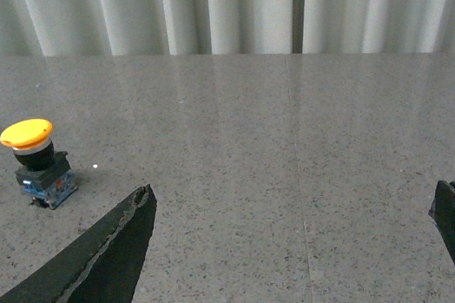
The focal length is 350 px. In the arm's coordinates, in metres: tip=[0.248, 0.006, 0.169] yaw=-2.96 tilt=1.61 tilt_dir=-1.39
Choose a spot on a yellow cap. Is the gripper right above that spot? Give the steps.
Yellow cap: pixel (29, 134)
Going straight down, the gripper lands: below the picture
Offset right in the picture ≈ -0.199 m
Offset up in the picture ≈ 0.166 m
Picture right, in the arm's axes = (cos(yaw), sin(yaw)) = (cos(-2.96), sin(-2.96)) = (-0.984, -0.181)
Picture up, in the arm's axes = (-sin(yaw), cos(yaw)) = (0.181, -0.984)
Move = offset right · picture right + offset up · picture up = -0.199 · (-0.984, -0.181) + 0.166 · (0.181, -0.984) = (0.226, -0.127) m
New position = tip + move = (0.248, 0.006) + (0.226, -0.127) = (0.474, -0.121) m
Length of the move = √(0.226² + (-0.127)²) = 0.259 m
Lined up (within 0.02 m)? 0.259 ≥ 0.02, so no
